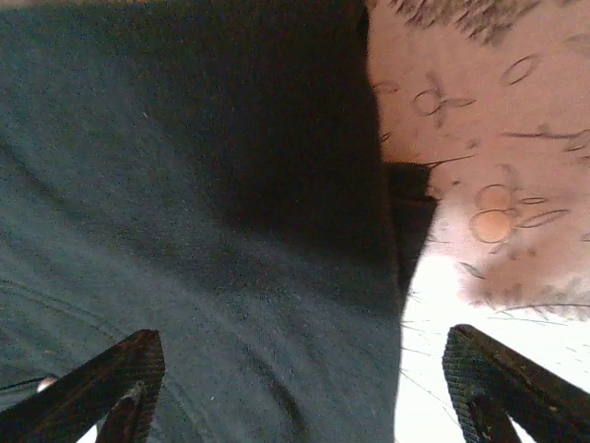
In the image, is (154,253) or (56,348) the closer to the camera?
(154,253)

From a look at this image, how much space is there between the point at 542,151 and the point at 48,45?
0.138m

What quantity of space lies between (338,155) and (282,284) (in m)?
0.047

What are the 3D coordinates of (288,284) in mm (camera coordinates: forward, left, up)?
(118, 3, -20)

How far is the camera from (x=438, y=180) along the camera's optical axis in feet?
0.307

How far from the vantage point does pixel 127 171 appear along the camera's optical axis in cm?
11.8

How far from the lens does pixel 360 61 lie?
0.086 meters

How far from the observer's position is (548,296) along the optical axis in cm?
9.7

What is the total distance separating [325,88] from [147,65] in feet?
0.167

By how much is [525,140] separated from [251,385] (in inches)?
5.03

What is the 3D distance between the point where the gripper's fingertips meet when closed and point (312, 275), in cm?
2.4

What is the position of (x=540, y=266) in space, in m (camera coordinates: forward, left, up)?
(0.095, -0.065, -0.011)

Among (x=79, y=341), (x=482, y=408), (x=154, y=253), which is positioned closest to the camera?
(x=482, y=408)

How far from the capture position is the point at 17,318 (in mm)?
174

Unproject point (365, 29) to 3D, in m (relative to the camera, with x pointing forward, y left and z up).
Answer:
(0.084, -0.016, 0.046)

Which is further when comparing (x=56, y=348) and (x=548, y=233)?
(x=56, y=348)

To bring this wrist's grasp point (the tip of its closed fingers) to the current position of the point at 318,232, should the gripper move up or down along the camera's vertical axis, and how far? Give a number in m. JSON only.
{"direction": "up", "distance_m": 0.030}

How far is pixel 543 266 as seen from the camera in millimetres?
94

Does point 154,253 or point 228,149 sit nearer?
point 228,149

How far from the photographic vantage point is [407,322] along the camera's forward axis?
11.5cm

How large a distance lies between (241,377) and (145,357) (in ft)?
0.225

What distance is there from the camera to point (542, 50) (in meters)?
0.076

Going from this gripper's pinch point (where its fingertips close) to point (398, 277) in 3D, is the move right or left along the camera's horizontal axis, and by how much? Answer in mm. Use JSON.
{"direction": "right", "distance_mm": 29}

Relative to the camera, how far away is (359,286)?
0.110m

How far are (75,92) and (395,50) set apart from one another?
9.6 cm

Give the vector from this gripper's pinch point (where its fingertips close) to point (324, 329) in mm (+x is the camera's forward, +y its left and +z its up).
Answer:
(25, -8, -3)

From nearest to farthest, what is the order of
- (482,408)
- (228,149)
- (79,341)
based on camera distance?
(482,408), (228,149), (79,341)
